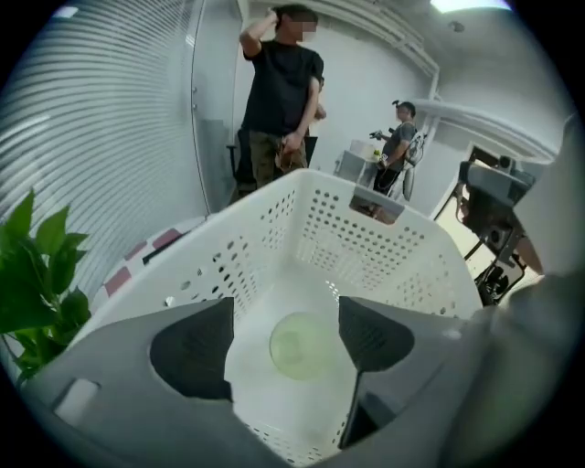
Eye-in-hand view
Query: The surface at (196, 194) — depth? Reply in plain English.
Result: The image puts the surface at (196, 194) at a depth of 81.4 centimeters.
Query: From the camera, how far is the surface at (345, 167)? Reply in plain English.
Result: The camera depth at the surface at (345, 167) is 214.2 centimeters.
Query: For my depth test, please say which of the surface at (177, 138) and the surface at (206, 146) is the farther object. Reply in plain English.
Result: Of the surface at (177, 138) and the surface at (206, 146), the more remote from the camera is the surface at (206, 146).
Query: Say the depth of the surface at (348, 164). Reply in plain English.
Result: The camera sees the surface at (348, 164) at a depth of 204.1 centimeters.
Query: Roughly how far is the surface at (177, 138) from the surface at (348, 164) in the actual scene? Reply in plain English.
Result: The surface at (177, 138) and the surface at (348, 164) are 226.4 centimeters apart.
Query: I wonder if the surface at (177, 171) is further away from the camera than the surface at (208, 179).
Result: no
Query: How far is the surface at (208, 179) to the surface at (206, 146)? Reply in plain English.
Result: Measured point to point, the surface at (208, 179) and the surface at (206, 146) are 26.0 centimeters apart.
